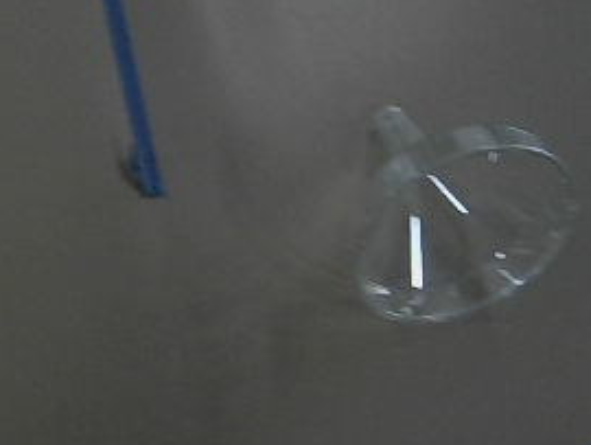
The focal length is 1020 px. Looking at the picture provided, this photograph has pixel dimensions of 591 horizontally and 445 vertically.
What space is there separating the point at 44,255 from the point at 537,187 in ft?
0.89

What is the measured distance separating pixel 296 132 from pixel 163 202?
0.277 ft

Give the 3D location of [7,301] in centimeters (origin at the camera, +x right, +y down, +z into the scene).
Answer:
(-13.6, 3.8, 47.7)

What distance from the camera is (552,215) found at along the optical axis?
0.57 metres

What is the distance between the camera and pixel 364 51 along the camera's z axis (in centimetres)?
57.3

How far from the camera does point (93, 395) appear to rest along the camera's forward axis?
476 mm

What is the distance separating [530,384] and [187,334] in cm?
17.9

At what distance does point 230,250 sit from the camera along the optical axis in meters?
0.52

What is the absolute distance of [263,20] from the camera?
0.56 meters

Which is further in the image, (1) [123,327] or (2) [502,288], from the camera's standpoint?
(2) [502,288]

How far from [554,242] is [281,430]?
186 mm

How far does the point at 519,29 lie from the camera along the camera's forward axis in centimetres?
60.7

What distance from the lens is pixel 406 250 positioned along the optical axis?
21.40 inches

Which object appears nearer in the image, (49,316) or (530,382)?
(49,316)

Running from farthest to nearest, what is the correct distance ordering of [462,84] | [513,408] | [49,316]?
[462,84] → [513,408] → [49,316]

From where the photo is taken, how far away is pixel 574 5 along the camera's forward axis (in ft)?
2.05

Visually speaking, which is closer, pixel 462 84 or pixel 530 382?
pixel 530 382

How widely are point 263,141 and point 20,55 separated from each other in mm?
135

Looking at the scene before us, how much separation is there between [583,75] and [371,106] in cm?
13.5

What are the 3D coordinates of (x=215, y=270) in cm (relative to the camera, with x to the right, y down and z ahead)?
(-4.0, 2.4, 51.1)

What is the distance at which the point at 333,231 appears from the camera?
21.08 inches

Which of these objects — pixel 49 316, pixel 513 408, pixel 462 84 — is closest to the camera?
pixel 49 316

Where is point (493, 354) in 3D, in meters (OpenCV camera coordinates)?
(0.100, 0.066, 0.540)
